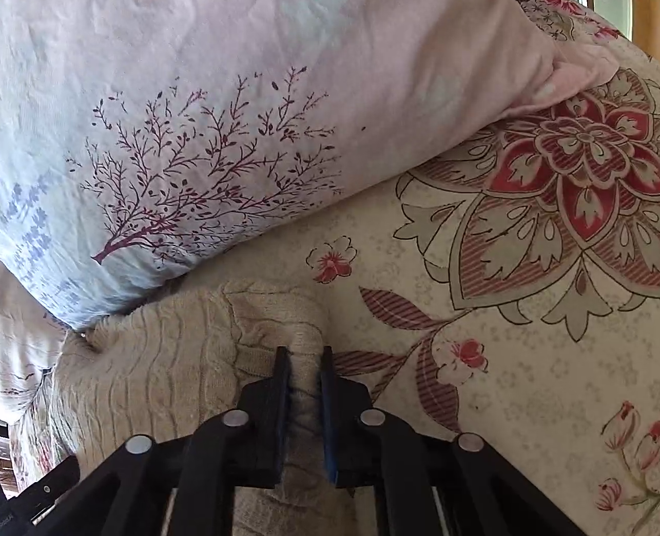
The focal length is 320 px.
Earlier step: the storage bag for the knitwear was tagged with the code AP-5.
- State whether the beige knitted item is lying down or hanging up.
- The beige knitted item is lying down.
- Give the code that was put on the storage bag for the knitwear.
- AP-5
- Guess how far the sweater at (x=152, y=371) is from the lens. Use mm.
- I'd estimate 118 millimeters.
- Which of the point at (x=315, y=468) and the point at (x=98, y=399) is the camera farther from?
- Probably the point at (x=98, y=399).
- What is the depth value of the point at (x=308, y=217)? Use mm.
- I'd estimate 160 millimeters.
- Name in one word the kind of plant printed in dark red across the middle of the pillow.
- Tree
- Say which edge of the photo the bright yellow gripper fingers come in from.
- The fingers are black, not yellow; they come from the bottom.
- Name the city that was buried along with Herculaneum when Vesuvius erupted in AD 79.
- Pompeii
